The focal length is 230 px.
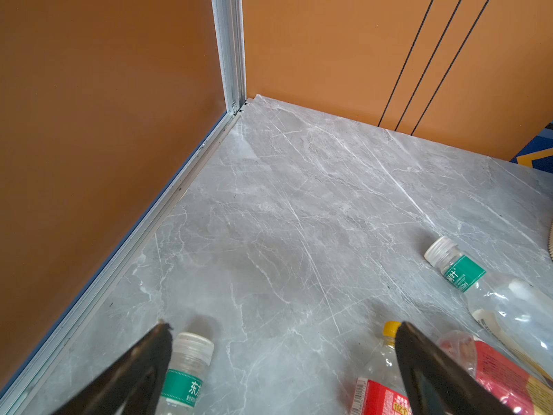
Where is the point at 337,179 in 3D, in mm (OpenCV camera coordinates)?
(109, -47, 408)

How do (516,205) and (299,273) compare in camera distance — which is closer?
(299,273)

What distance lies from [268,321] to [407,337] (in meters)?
0.213

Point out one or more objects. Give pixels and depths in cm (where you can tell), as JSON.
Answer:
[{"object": "green neck band", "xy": [465, 273]}, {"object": "clear white-capped bottle", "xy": [187, 374]}, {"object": "red-labelled bottle", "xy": [381, 388], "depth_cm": 19.5}]

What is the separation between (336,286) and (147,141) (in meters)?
0.342

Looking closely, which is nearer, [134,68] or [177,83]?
[134,68]

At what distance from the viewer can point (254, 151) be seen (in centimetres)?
43.8

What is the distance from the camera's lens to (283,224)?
0.352m

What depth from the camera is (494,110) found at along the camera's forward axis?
0.415m

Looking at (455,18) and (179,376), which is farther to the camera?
(455,18)

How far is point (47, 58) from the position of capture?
222mm

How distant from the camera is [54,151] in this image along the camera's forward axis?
0.249 metres

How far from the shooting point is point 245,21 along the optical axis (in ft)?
1.494

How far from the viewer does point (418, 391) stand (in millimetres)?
82

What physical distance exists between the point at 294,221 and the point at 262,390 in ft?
0.648

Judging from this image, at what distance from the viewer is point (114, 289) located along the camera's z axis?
0.956ft

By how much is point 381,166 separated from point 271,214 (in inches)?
9.11

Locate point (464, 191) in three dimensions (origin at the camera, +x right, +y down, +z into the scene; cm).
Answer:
(33.7, -2.7, 40.4)
